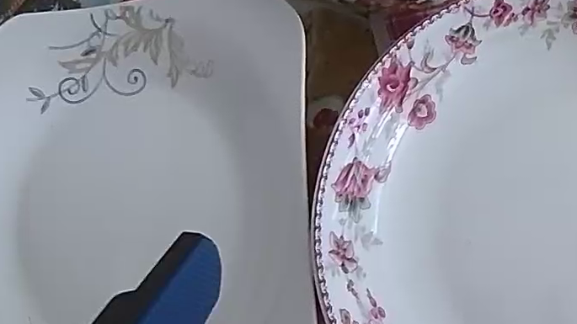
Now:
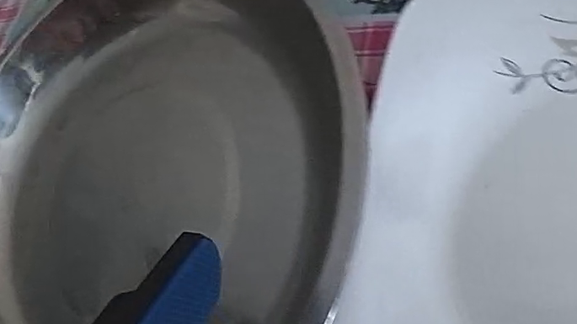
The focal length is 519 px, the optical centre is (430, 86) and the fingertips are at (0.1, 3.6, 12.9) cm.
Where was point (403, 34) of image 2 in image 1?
out of view
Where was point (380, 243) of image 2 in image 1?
out of view
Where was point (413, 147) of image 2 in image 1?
out of view
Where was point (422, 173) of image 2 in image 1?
out of view
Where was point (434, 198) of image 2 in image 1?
[0, 208]
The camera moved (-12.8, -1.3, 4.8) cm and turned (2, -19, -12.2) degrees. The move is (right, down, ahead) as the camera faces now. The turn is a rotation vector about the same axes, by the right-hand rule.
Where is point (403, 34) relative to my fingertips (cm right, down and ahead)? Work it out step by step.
In image 1: out of view, so can't triangulate
Depth ≈ 16.9 cm
Right of the camera = (x - centre x) * depth / focal length = (403 - 430) * 16.9 / 519 = -0.9 cm
Down from the camera = (y - centre y) * depth / focal length = (34 - 86) * 16.9 / 519 = -1.7 cm
Offset = (right, down, depth) - fingertips = (-0.9, -1.7, 16.9) - (0.1, 3.6, 12.9) = (-1.0, -5.3, 4.0) cm
Between the fingers? no
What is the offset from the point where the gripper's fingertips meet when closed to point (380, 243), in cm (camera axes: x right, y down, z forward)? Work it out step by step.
In image 1: out of view, so can't triangulate
Depth ≈ 14.6 cm
Right of the camera ≈ -1.5 cm
Down from the camera ≈ 4.6 cm
Offset = (right, down, depth) - fingertips = (-1.5, 4.6, 14.6) - (0.1, 3.6, 12.9) = (-1.6, 1.0, 1.7) cm
Between the fingers? maybe
